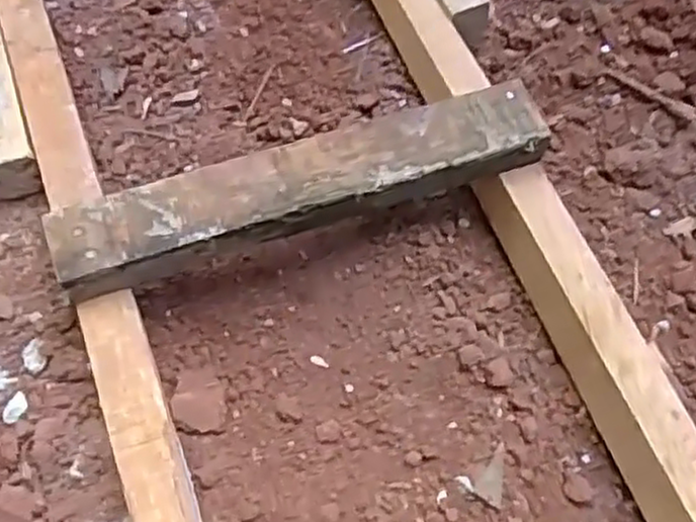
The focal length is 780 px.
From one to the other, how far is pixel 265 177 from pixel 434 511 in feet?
0.897

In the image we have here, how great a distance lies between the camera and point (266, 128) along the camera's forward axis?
732mm

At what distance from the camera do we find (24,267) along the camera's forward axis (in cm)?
66.1

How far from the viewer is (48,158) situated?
2.134 feet

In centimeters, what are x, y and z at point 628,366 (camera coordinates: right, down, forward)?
(20.3, 7.6, 57.4)

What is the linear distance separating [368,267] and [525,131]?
0.171m

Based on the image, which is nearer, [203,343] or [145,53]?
[203,343]

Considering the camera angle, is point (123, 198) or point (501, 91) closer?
point (123, 198)

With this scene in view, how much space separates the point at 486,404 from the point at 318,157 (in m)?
0.231

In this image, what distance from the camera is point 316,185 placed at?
1.929 feet

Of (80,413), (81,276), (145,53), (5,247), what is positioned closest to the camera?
(81,276)

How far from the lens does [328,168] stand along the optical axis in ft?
1.949

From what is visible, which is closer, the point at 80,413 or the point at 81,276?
the point at 81,276

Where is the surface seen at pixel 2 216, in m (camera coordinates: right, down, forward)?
(-0.310, -0.039, 0.684)

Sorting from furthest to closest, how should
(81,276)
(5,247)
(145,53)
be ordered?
(145,53), (5,247), (81,276)

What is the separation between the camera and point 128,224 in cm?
56.5

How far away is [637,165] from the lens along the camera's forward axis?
2.468 ft

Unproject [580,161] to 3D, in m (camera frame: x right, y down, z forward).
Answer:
(0.221, -0.095, 0.753)

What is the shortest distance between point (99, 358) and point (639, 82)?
0.584 meters

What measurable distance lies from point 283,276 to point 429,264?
0.126 m

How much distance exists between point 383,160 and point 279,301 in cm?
15.4

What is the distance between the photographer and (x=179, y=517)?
0.499 metres

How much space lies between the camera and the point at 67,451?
1.944ft
